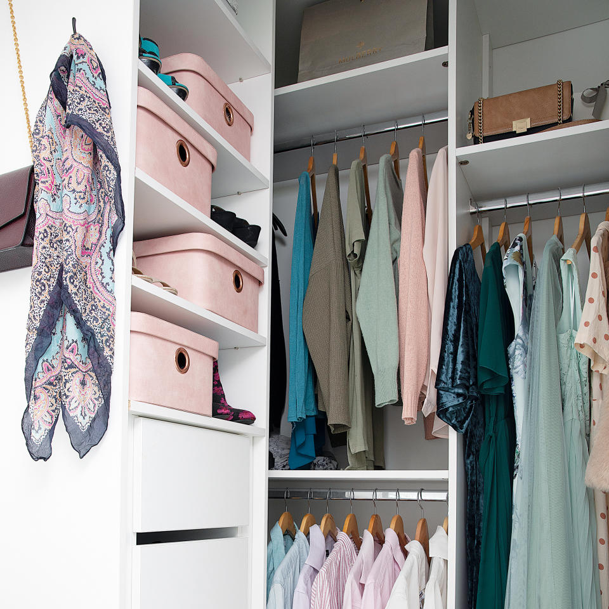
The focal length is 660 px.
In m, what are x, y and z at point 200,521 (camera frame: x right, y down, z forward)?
(-0.22, 0.46, 1.39)

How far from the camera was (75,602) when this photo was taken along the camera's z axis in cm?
114

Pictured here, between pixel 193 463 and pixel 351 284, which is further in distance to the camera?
pixel 351 284

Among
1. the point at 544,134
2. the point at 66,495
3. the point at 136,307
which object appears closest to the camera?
the point at 66,495

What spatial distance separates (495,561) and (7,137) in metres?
1.48

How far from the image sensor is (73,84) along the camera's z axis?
121cm

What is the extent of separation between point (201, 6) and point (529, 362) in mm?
1212

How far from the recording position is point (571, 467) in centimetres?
153

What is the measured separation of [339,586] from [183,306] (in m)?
0.87

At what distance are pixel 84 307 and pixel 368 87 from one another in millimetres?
1238

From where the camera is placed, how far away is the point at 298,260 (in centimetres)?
202

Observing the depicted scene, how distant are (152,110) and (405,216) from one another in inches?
30.7

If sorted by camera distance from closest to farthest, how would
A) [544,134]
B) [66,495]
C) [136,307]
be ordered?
1. [66,495]
2. [136,307]
3. [544,134]

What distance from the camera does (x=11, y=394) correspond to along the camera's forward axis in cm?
125

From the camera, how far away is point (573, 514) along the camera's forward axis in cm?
150

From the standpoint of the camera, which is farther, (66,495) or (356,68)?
(356,68)

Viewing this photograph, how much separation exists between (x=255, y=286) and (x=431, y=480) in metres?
0.77

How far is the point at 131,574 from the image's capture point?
3.85 feet

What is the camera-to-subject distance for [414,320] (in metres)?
1.72

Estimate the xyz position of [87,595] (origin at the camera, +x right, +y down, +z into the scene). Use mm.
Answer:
(-375, 502, 1133)

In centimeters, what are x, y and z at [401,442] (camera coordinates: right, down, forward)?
(33, 47, 223)

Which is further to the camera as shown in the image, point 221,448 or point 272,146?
point 272,146

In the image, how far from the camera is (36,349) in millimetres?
1141
